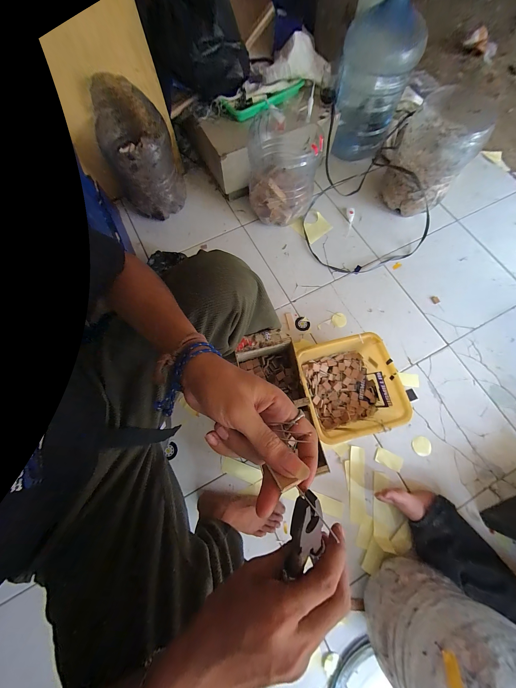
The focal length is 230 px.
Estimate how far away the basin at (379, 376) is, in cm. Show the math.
Opposite edges: (340, 337), (366, 436)
Actual span ≈ 31.5 cm
Span in the image = sqrt((366 - 340)^2 + (436 - 337)^2) = 102 px
Depth = focal length * actual span / span in the image = 230 * 31.5 / 102 = 71.0 cm
